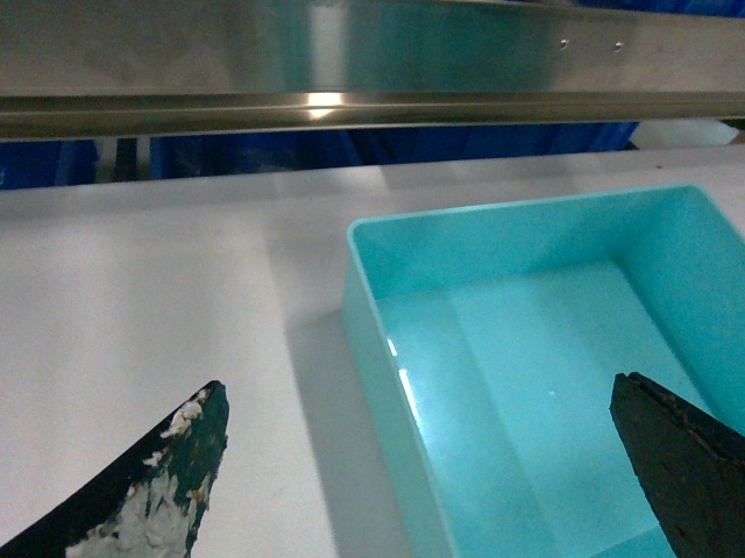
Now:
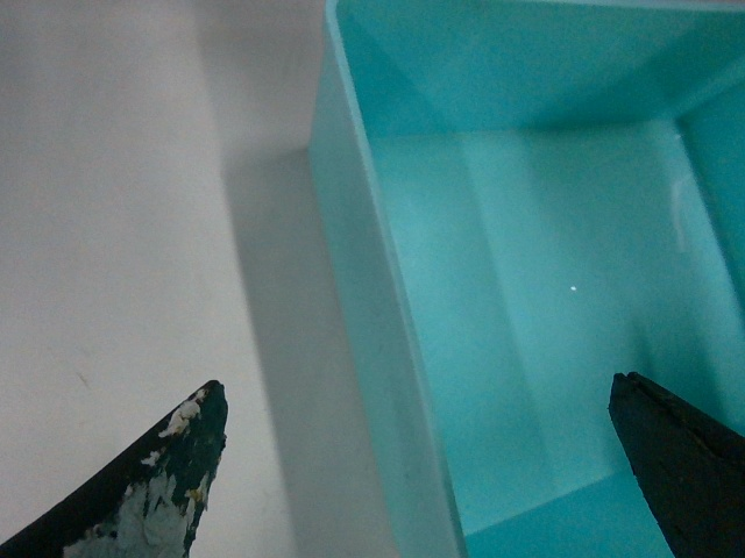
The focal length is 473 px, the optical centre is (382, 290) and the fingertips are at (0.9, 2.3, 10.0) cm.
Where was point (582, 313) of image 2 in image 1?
[562, 413]
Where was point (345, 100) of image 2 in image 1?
[360, 281]
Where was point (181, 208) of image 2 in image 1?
[258, 356]
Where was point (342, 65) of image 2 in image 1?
[358, 262]
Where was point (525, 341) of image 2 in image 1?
[518, 438]
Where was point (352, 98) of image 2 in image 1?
[364, 279]
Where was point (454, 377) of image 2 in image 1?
[462, 469]
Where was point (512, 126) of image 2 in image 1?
[486, 278]
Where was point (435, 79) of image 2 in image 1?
[423, 260]
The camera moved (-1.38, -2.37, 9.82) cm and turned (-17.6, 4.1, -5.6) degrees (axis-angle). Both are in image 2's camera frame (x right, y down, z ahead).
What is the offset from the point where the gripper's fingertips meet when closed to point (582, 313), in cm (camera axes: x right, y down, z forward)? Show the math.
Same point in image 1: (562, 413)
Lens distortion: small
With the camera's turn undone = (562, 413) rotated by (17.6, -4.1, 5.6) degrees = (513, 278)
Disparity in x = 513 - 582 = -69 px
Pixels from centre = 513 - 382 = 131 px
Depth = (focal length * move right - pixels from centre * move ahead) / disparity = (473 * (-1.38) - 131 * 9.82) / (-69) = (-652.74 - 1286.42) / (-69) = -1939.16 / (-69) = 28.1 cm
Right of the camera = (x - centre x) * depth / focal length = (582 - 382) * 28.1 / 473 = 11.9 cm
Down from the camera = (y - centre y) * depth / focal length = (313 - 290) * 28.1 / 473 = 1.4 cm
Offset = (right, down, depth) - fingertips = (11.9, 1.4, 28.1) - (0.9, 2.3, 10.0) = (11.0, -0.9, 18.1) cm
Between the fingers? no
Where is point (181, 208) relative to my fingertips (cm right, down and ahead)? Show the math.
Same point in image 1: (258, 356)
Lens distortion: small
With the camera's turn undone = (258, 356) rotated by (17.6, -4.1, 5.6) degrees = (221, 195)
Disparity in x = 221 - 181 = 40 px
Pixels from centre = 221 - 382 = -161 px
Depth = (focal length * move right - pixels from centre * move ahead) / disparity = (473 * (-1.38) - (-161) * 9.82) / 40 = (-652.74 - (-1581.02)) / 40 = 928.28 / 40 = 23.2 cm
Right of the camera = (x - centre x) * depth / focal length = (181 - 382) * 23.2 / 473 = -9.9 cm
Down from the camera = (y - centre y) * depth / focal length = (208 - 290) * 23.2 / 473 = -4.0 cm
Offset = (right, down, depth) - fingertips = (-9.9, -4.0, 23.2) - (0.9, 2.3, 10.0) = (-10.8, -6.3, 13.2) cm
Between the fingers? no
